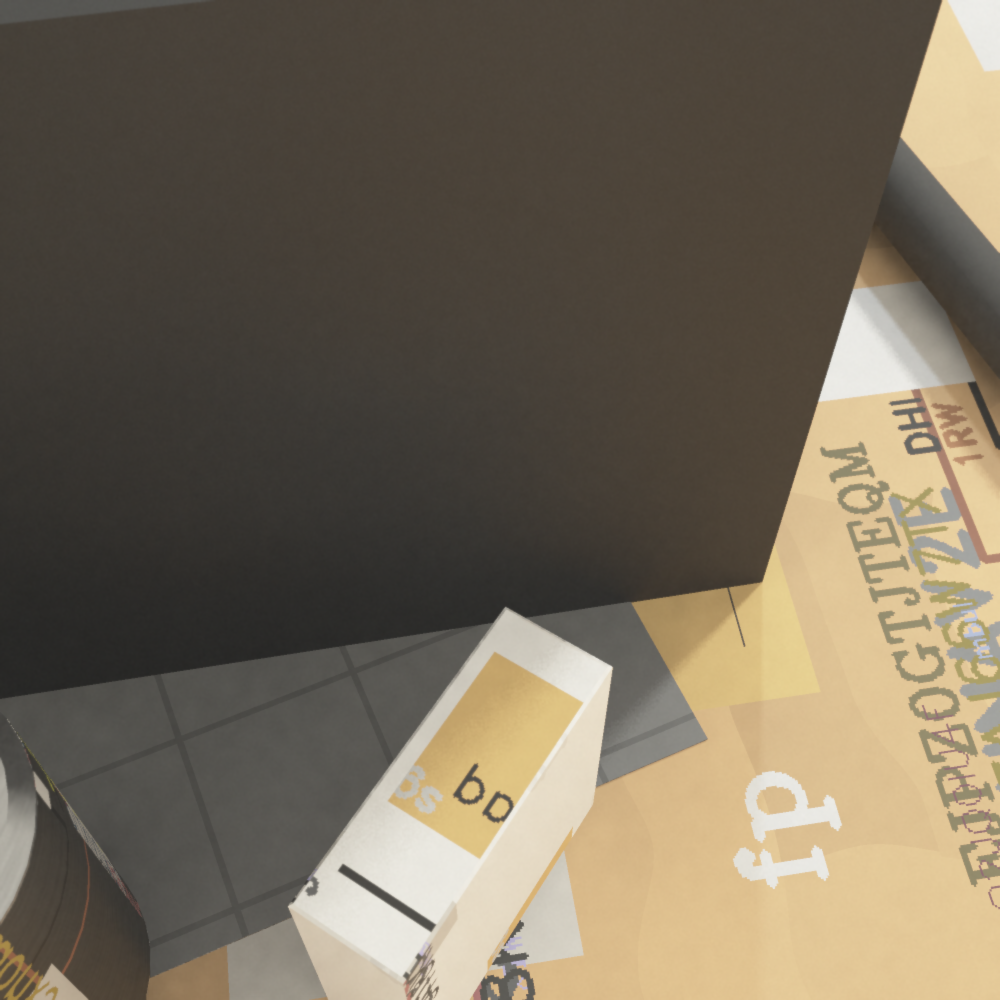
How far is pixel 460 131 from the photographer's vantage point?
249 mm

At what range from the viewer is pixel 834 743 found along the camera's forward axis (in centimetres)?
38.5

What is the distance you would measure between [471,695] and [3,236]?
0.132 meters

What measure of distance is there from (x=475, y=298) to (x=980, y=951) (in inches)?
8.36

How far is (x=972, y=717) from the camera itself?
389mm

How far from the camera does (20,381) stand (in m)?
0.284

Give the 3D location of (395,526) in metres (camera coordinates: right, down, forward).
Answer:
(-0.027, 0.007, 0.353)

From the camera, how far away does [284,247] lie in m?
0.265

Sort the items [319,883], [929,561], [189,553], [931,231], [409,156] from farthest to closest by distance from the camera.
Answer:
[931,231], [929,561], [189,553], [319,883], [409,156]

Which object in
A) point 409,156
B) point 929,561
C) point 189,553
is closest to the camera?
point 409,156

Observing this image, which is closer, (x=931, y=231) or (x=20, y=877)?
(x=20, y=877)

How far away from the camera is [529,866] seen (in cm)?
33.2

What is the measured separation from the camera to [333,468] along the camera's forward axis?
0.327 meters

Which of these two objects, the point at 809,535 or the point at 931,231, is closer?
the point at 809,535

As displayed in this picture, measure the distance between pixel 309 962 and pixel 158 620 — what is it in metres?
0.097

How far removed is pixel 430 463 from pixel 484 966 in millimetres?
125

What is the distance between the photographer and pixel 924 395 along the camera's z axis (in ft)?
1.479

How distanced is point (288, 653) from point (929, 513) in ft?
0.650

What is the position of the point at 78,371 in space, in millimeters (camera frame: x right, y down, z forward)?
(-86, -26, 284)

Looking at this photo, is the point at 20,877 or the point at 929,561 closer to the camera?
the point at 20,877

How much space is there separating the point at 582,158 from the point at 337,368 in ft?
0.237

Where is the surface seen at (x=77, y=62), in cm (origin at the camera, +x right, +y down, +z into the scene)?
(-6.8, -7.0, 22.3)

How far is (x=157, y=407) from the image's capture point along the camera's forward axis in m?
0.298
